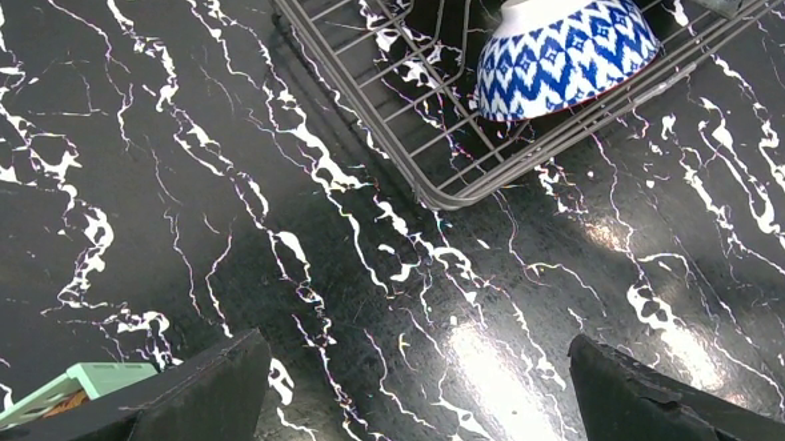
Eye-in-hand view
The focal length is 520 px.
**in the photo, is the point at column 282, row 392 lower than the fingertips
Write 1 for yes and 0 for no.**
1.

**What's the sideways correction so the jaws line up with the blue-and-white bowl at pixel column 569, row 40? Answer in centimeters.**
7.9 centimeters right or so.

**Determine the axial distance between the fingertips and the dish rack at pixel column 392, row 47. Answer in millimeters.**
The dish rack at pixel column 392, row 47 is 305 millimeters ahead.

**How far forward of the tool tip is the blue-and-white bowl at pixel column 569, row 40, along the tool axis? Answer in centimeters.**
About 20.5 centimeters, forward only.

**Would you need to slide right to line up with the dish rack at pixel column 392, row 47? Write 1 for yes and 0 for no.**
0

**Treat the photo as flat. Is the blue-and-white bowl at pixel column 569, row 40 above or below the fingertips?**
In the photo, the blue-and-white bowl at pixel column 569, row 40 is above the fingertips.

